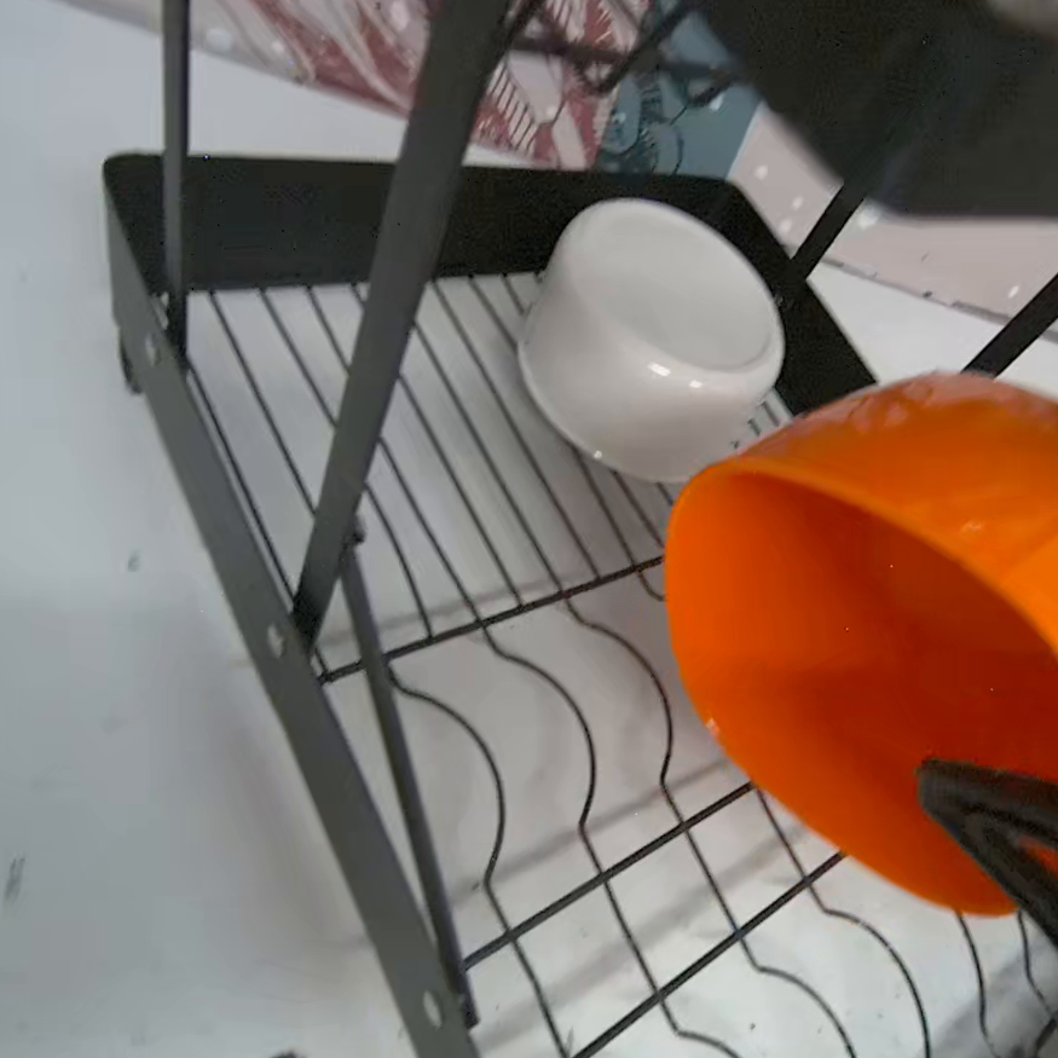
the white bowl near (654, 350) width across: 4 inches.
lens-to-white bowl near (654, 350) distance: 12 inches.
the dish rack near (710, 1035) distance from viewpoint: 10 inches.
